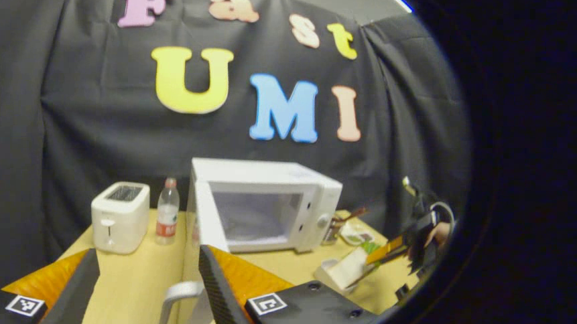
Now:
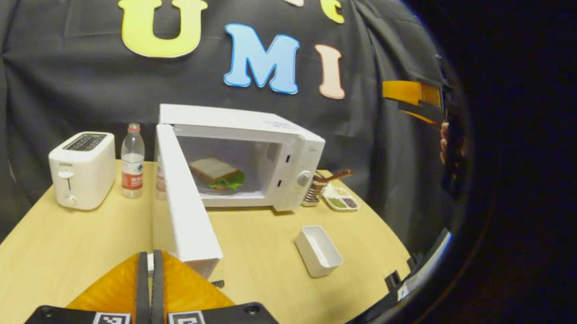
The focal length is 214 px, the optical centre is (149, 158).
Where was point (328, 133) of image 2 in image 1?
[345, 175]
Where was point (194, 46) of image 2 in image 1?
[223, 101]
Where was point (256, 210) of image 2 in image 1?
[279, 252]
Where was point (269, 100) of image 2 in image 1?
[291, 149]
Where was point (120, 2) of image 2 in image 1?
[153, 52]
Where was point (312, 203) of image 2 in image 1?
[331, 241]
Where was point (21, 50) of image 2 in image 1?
[59, 95]
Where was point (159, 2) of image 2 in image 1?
[189, 53]
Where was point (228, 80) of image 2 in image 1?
[254, 134]
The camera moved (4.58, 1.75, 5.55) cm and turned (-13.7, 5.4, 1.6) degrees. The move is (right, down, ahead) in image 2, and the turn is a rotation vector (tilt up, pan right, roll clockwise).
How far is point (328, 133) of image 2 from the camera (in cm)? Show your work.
In image 1: (345, 175)
Lens distortion: too large to triangulate
Estimated depth ≈ 77.7 cm
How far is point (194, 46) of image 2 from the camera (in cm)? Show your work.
In image 1: (223, 101)
Lens distortion: too large to triangulate
Estimated depth ≈ 70.6 cm
